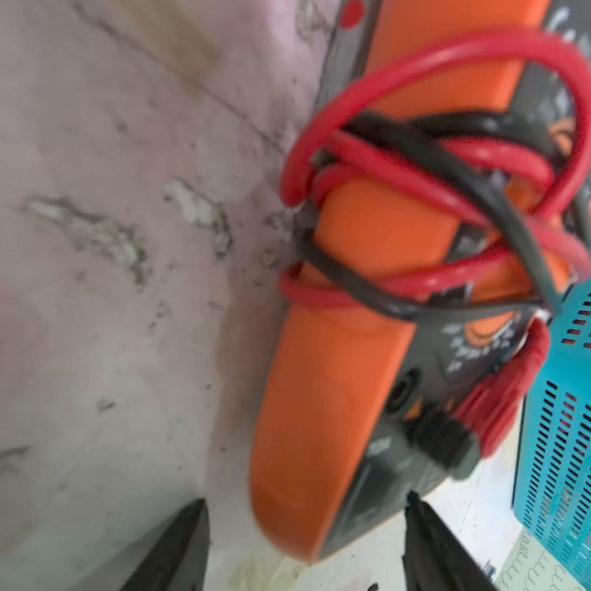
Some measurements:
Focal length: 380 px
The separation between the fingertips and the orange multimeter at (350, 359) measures 0.05m.
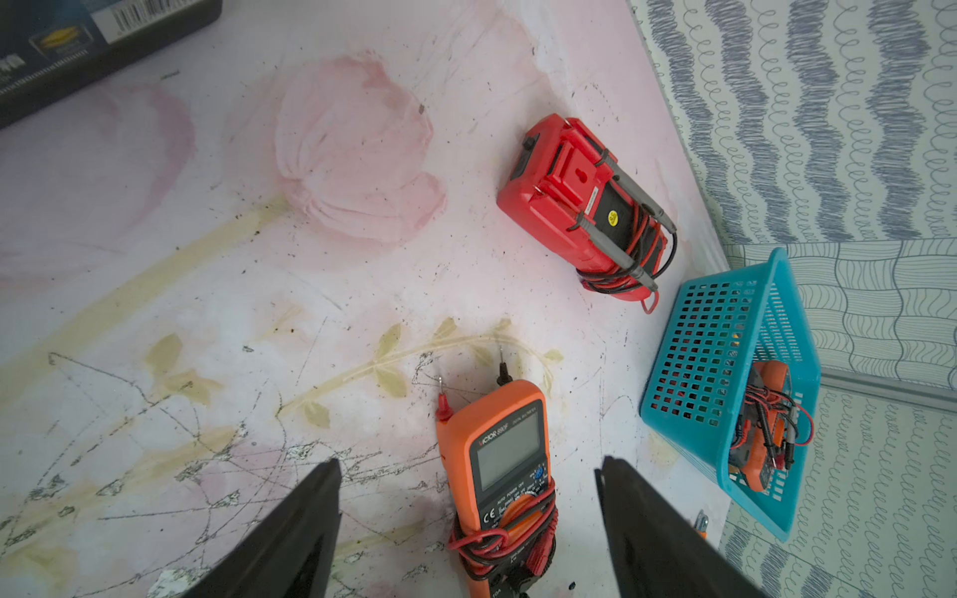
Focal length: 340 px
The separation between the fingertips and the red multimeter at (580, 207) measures 0.22m.
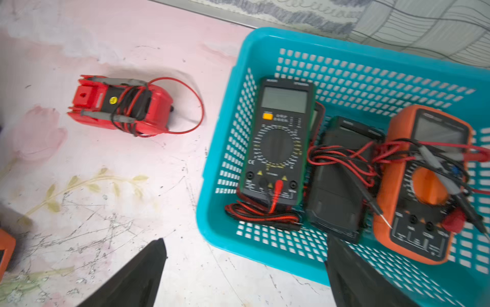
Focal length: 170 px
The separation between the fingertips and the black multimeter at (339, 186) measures 0.18m.
